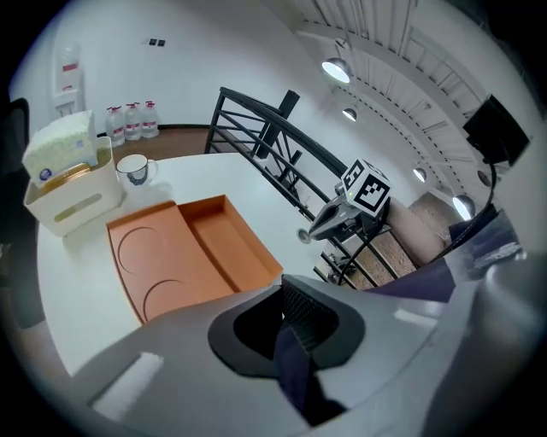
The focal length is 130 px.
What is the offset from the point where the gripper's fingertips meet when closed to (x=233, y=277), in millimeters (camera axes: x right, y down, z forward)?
(-100, 79, 149)

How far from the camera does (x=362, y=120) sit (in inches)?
78.99

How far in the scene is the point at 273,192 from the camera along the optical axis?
536mm

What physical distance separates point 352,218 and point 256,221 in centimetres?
27.2

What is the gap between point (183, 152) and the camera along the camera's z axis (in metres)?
1.314

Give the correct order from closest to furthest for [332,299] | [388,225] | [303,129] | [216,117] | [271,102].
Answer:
[332,299], [388,225], [216,117], [271,102], [303,129]

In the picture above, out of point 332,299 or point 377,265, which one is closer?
point 332,299

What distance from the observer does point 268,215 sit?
1.455ft

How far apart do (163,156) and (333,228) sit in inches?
71.15

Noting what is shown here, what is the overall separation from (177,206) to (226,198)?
0.123 metres

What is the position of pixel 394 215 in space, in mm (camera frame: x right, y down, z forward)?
(254, -4, 220)

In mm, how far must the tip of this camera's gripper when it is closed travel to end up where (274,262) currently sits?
188

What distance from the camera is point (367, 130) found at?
2.035m

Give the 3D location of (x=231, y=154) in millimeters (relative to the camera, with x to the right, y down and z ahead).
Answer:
(-209, -292, 551)

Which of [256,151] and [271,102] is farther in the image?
[271,102]

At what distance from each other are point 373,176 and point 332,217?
0.116 metres

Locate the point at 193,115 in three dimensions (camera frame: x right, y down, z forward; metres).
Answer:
(-1.294, -1.600, 1.508)

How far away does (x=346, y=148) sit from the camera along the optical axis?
239.8 centimetres

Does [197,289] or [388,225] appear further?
[388,225]

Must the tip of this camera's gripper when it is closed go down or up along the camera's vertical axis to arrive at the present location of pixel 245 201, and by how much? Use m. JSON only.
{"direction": "up", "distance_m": 0.109}

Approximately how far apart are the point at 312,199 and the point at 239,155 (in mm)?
2489

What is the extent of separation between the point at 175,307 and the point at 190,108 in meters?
2.458

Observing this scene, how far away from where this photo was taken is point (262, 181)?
21.61 inches

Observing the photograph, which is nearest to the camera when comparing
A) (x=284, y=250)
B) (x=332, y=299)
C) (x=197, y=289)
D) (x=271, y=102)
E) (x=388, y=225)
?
(x=332, y=299)

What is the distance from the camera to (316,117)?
94.72 inches

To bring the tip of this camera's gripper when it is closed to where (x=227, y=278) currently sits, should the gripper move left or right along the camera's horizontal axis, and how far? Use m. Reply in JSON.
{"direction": "left", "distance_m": 0.111}

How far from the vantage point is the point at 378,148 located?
2075 mm
